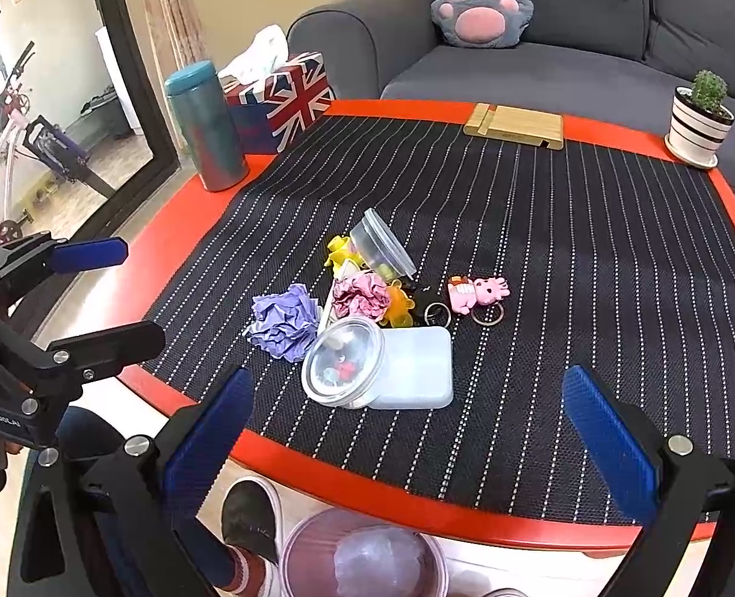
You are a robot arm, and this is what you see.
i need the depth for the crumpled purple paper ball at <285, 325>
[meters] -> About 0.252 meters.
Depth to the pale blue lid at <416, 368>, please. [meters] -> Roughly 0.231 meters.
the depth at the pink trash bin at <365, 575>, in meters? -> It's about 0.493 meters away.
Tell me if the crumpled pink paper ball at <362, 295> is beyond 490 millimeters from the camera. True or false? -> false
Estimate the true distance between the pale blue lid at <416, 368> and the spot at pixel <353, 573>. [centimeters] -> It's about 50.3 centimeters.
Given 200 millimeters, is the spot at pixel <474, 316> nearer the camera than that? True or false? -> false
